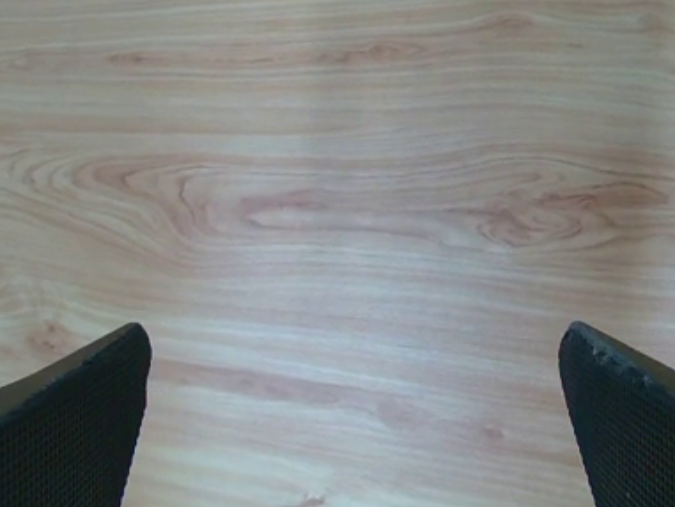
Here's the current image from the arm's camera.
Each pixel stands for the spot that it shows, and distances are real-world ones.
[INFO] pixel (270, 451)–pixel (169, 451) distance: 7 centimetres
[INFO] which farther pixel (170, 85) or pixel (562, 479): pixel (170, 85)
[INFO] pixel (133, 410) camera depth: 14 centimetres
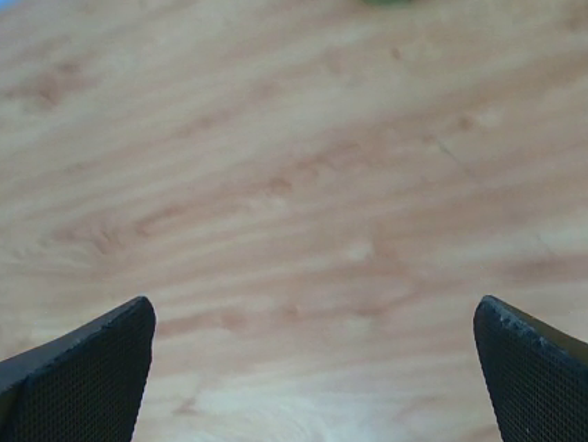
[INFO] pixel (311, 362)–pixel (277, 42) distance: 27 centimetres
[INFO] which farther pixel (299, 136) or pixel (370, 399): pixel (299, 136)
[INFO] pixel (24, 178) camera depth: 57 centimetres
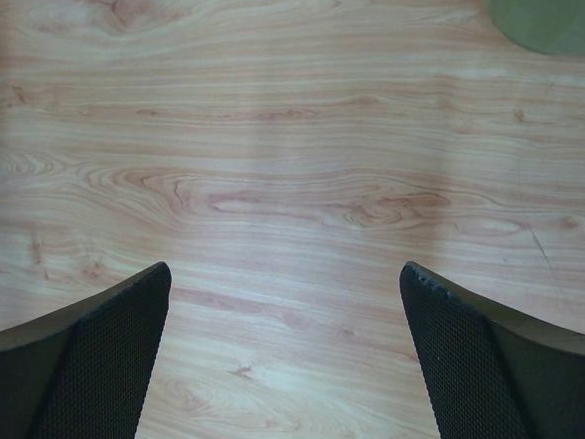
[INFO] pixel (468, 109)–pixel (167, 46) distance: 28 centimetres
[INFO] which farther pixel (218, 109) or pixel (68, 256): pixel (68, 256)
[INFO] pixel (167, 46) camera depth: 37 centimetres
